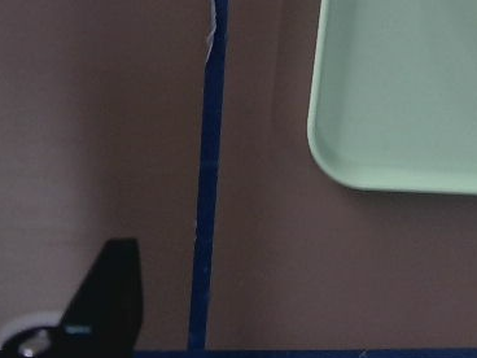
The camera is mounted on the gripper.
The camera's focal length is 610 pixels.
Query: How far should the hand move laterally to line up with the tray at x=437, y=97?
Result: I'd say 7.0 centimeters to the right.
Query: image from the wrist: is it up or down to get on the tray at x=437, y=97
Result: Up from the camera's view.
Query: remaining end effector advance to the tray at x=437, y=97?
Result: That'd be 16.9 centimeters.
